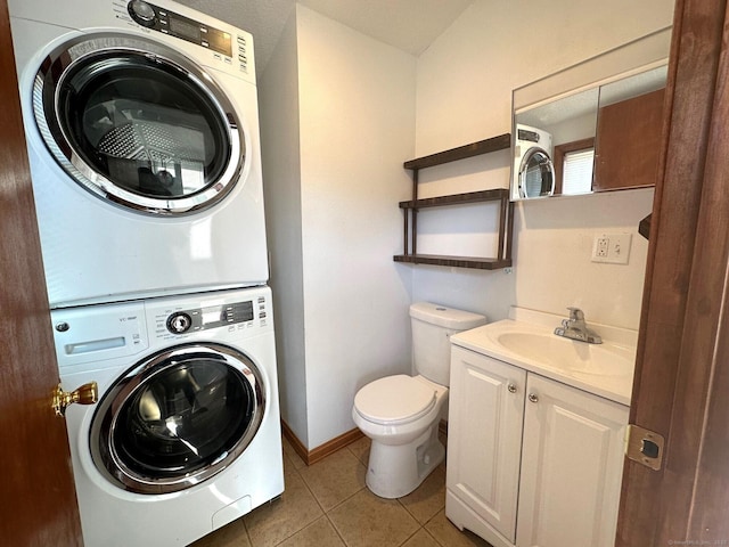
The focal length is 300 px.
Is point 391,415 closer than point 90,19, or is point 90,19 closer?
point 90,19

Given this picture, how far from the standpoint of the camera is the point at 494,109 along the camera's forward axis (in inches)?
58.7

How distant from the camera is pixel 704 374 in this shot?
377 mm

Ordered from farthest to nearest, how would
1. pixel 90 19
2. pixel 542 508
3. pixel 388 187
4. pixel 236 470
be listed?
pixel 388 187 > pixel 236 470 > pixel 542 508 > pixel 90 19

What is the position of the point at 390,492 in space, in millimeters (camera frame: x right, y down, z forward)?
(124, 1062, 1441)

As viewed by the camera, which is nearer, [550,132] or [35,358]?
[35,358]

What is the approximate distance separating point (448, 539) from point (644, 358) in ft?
4.20

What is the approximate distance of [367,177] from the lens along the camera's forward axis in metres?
1.72

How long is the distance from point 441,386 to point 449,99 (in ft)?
5.21

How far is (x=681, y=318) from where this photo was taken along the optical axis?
0.40 metres

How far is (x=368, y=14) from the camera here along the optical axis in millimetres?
1492

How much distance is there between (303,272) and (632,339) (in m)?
1.41

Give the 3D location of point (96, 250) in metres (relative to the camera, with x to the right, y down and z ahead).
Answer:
(-0.79, -0.07, 0.88)

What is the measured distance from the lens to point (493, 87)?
58.5 inches

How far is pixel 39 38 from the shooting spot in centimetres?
77

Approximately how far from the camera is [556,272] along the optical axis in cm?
132

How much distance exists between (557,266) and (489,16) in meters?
1.27

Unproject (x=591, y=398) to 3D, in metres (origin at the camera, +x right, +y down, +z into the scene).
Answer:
(0.65, 0.36, 0.85)

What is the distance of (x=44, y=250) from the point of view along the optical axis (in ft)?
2.66

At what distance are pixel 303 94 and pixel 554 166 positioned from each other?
1.19m

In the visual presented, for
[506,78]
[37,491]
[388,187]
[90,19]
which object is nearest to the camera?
[37,491]

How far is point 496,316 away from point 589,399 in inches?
28.4
